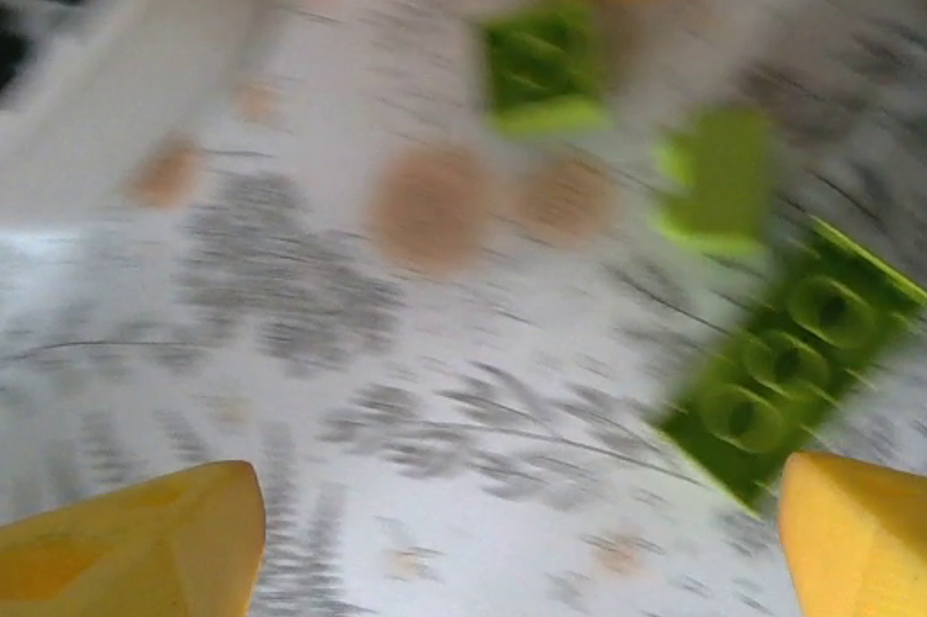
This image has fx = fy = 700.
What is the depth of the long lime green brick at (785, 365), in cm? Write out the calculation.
Physical size ≈ 6.2 cm
Edge pixels: (700, 465), (877, 259)
Size in pixels = √((877 - 700)² + (465 - 259)²) = 272 px
Depth = focal length × physical size / size in pixels = 700 × 6.2 / 272 = 16.0 cm
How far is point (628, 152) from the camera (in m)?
0.199
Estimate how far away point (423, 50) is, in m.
0.224
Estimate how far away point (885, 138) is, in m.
0.180
